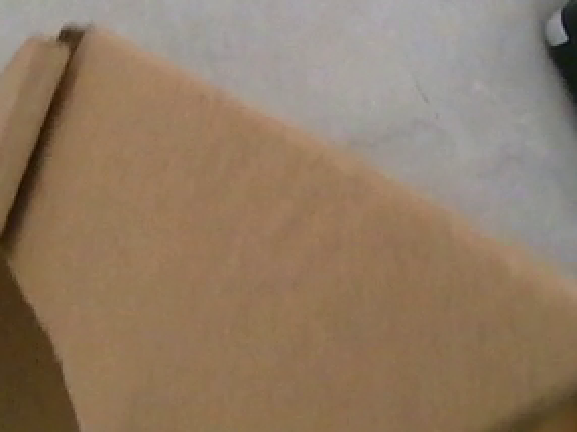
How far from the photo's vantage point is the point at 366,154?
303mm

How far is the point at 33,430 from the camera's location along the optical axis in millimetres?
195

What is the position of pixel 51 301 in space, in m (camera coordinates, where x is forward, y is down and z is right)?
(0.133, 0.014, -0.040)

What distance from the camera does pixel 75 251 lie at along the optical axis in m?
0.135

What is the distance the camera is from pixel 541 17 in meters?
0.417

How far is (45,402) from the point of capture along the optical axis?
19.8 centimetres

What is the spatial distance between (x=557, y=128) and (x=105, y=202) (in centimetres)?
31.4

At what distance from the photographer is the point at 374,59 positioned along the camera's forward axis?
32.0cm

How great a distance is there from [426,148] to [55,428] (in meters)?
0.191

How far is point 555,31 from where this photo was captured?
1.310ft

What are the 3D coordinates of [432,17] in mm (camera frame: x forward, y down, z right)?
(354, -89, 65)

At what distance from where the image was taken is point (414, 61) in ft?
1.105

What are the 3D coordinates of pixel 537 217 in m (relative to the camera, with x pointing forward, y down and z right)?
(0.365, 0.000, 0.113)

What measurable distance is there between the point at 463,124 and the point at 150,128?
0.239m

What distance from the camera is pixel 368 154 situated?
303 millimetres

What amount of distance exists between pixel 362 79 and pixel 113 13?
4.25 inches
